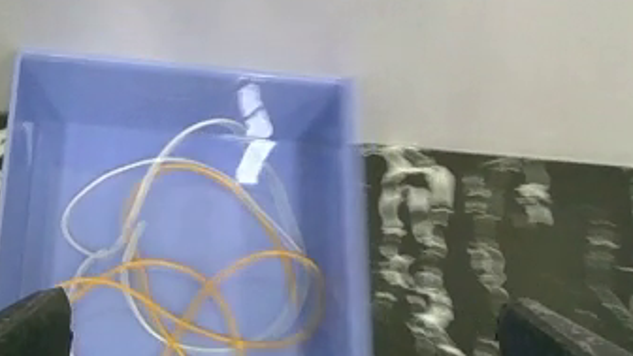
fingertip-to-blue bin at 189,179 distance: 10.8 inches
